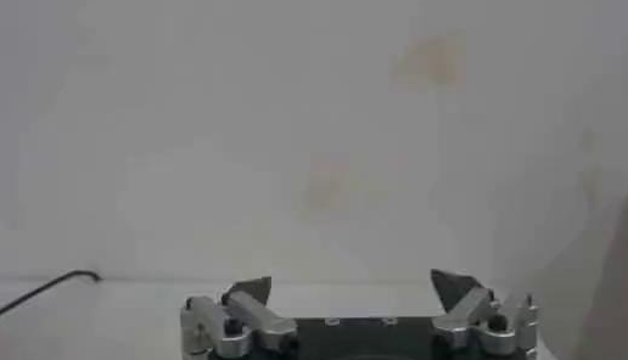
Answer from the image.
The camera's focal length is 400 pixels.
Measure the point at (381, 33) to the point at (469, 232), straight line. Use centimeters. 30.2 centimeters
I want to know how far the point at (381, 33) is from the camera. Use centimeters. 51.6 centimeters
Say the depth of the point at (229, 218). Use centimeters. 59.3 centimeters
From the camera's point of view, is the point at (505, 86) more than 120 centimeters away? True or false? false
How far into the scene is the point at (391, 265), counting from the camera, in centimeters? 59.1 centimeters
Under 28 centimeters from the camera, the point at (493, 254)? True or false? false
